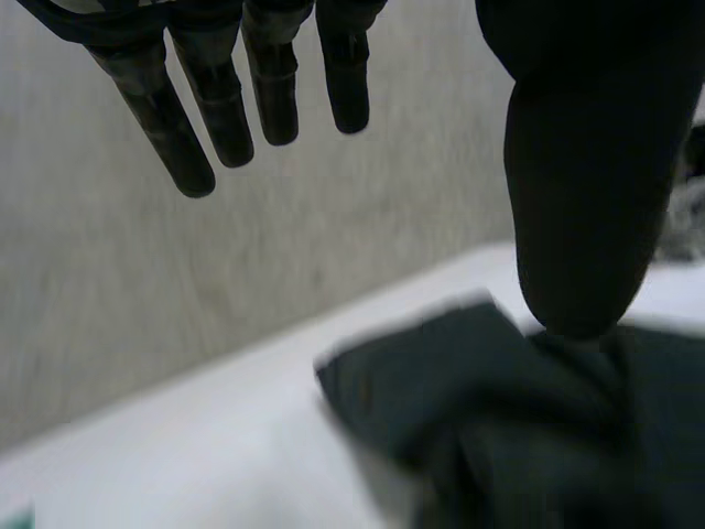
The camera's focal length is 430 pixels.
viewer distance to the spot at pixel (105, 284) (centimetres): 60
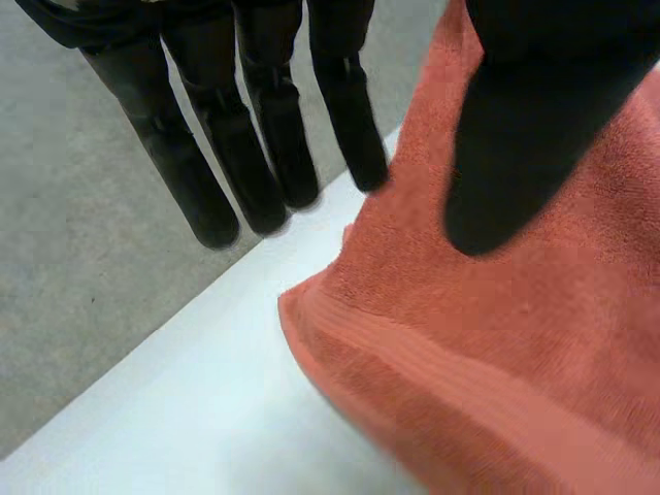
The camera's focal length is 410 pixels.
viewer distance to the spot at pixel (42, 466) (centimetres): 46
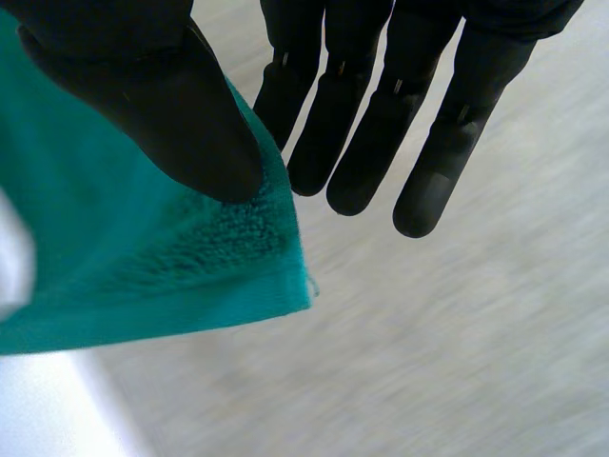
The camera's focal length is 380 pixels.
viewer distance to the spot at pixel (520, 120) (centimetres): 59
